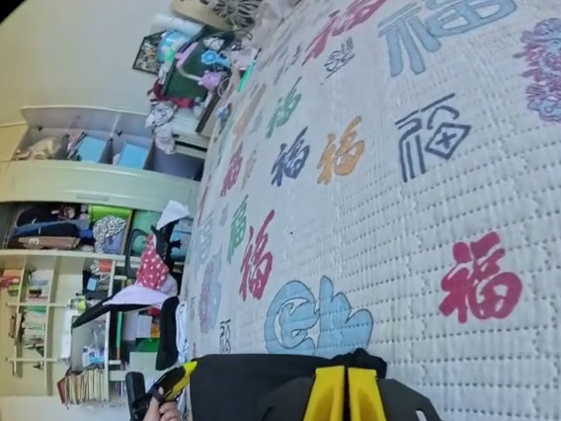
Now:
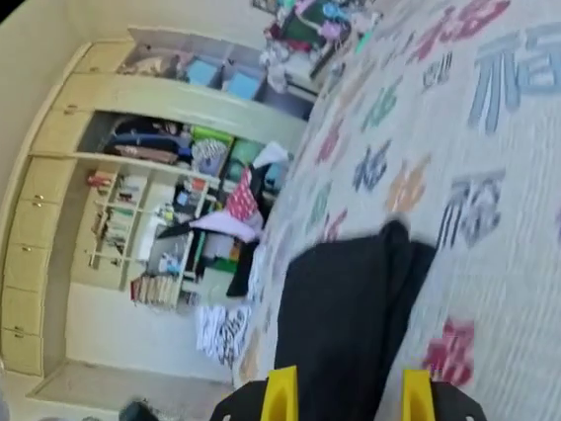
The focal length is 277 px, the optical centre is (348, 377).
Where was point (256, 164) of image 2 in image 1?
[159, 226]
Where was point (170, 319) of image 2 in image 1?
[106, 415]
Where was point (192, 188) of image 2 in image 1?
[99, 271]
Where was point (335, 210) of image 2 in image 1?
[258, 218]
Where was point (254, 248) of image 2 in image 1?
[174, 308]
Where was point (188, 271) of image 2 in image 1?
[112, 359]
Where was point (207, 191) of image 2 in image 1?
[115, 271]
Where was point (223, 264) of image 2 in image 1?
[146, 344]
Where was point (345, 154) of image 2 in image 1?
[255, 165]
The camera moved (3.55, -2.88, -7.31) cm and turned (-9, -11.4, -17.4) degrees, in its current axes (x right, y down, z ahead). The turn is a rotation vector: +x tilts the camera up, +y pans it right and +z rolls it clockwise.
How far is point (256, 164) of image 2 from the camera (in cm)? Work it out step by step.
Match in image 1: (159, 226)
Lens distortion: too large to triangulate
Depth by eye ≈ 103.2 cm
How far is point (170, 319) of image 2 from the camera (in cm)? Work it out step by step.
Match in image 1: (106, 415)
Lens distortion: too large to triangulate
Depth by eye ≈ 233.8 cm
